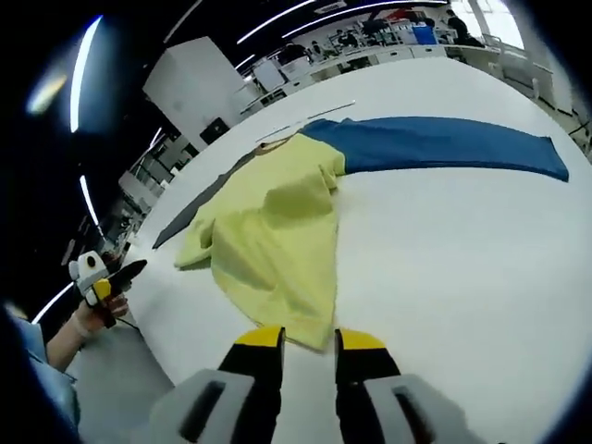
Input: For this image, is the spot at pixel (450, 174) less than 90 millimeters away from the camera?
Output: nope
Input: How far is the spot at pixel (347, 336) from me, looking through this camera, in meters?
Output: 0.093 meters
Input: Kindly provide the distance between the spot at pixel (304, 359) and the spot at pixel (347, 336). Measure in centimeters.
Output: 4.6 centimeters
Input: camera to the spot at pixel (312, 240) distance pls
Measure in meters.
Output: 0.171 meters
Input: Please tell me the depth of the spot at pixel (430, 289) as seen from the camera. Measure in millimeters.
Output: 103 millimeters
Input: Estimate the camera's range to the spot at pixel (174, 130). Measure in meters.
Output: 2.439 meters
